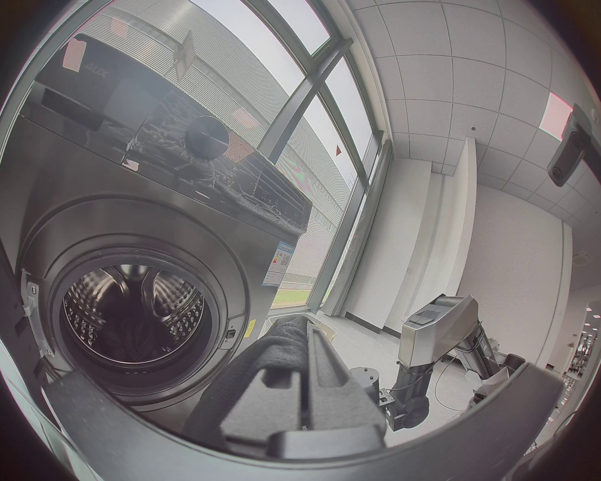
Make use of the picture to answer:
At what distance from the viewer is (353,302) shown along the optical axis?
225.3 cm

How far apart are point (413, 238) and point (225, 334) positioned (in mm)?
2582

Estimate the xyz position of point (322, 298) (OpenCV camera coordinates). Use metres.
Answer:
(0.291, 0.755, 2.028)

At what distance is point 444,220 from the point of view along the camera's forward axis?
81.52 inches

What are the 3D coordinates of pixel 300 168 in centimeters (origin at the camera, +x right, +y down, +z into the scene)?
(0.2, -57.2, 124.6)

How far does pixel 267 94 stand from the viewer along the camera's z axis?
2.742 ft

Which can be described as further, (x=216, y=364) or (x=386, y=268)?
(x=386, y=268)

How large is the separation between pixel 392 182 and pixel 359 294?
1913 millimetres

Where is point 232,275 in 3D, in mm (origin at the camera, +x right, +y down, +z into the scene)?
(-128, 67, 292)

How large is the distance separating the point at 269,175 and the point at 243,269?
0.612ft

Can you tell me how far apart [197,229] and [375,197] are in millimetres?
2487

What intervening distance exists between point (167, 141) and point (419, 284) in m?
2.84

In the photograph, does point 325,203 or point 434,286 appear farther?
point 434,286

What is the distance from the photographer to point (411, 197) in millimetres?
2247

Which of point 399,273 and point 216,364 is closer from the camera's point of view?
point 216,364

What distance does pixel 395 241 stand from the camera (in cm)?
220.8

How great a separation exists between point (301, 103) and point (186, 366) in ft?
4.51

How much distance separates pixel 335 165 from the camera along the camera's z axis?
166.1 centimetres

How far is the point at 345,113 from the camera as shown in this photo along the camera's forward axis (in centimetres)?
149.5

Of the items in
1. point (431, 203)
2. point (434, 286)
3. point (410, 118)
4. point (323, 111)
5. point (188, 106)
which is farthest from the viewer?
point (431, 203)

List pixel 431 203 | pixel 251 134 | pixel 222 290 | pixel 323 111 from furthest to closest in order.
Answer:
pixel 431 203 > pixel 323 111 > pixel 251 134 > pixel 222 290

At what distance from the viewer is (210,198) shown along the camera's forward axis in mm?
215

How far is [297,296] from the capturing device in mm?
1872
